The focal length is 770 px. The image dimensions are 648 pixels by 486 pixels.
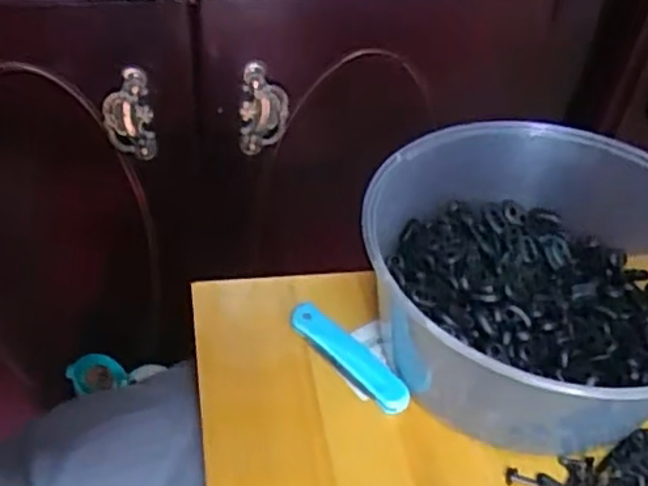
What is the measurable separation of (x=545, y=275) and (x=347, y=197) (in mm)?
219

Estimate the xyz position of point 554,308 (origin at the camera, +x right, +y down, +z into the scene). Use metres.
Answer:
(0.149, 0.043, 0.517)

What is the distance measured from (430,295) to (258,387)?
0.123 m

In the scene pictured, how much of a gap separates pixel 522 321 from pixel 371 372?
102 mm

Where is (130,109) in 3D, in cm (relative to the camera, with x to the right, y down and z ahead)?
(-16.2, -11.2, 63.6)

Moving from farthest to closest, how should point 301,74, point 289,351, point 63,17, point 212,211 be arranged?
point 212,211
point 301,74
point 63,17
point 289,351

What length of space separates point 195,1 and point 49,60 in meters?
0.123

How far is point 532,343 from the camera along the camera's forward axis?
493 millimetres

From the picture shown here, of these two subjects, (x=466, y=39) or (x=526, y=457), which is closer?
(x=526, y=457)

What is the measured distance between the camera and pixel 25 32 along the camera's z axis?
56.6cm

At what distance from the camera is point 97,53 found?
1.950 ft

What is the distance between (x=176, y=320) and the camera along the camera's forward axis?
0.788 meters

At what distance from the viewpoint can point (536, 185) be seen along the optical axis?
575 mm

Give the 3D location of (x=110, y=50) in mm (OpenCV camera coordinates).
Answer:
(-168, -151, 597)

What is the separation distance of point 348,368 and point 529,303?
0.406 feet

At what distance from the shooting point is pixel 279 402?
0.470 metres

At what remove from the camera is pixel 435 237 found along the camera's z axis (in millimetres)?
545

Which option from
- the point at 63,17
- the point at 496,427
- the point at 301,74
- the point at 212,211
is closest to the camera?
the point at 496,427

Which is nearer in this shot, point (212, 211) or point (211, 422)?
point (211, 422)

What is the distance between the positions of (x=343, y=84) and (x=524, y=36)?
0.490 feet

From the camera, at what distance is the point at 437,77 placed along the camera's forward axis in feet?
2.185

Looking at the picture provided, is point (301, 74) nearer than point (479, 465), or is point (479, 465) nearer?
point (479, 465)

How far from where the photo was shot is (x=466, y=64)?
66.0 cm
